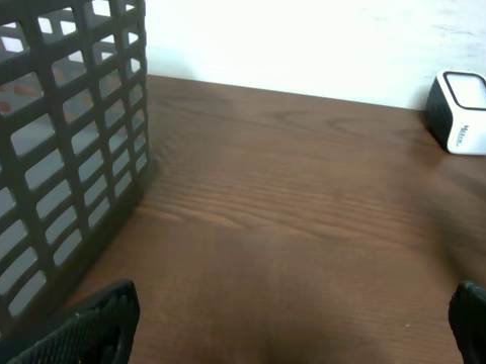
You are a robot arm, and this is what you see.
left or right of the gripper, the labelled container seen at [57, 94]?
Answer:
left
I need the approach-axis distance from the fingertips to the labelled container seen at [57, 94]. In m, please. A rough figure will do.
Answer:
approx. 0.11 m
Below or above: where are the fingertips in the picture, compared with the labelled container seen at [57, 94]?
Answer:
below
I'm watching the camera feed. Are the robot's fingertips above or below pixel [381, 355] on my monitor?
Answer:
above
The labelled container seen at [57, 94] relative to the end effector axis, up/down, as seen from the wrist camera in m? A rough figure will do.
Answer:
up: 0.04 m
